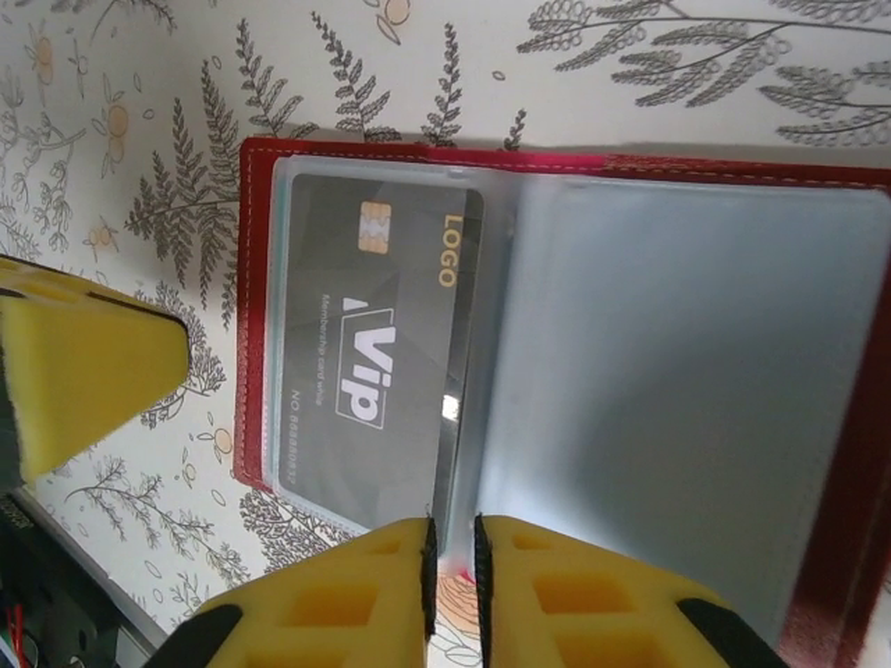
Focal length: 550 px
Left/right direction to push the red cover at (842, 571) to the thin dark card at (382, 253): left.
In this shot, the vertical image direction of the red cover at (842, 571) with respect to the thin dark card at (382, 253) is down.
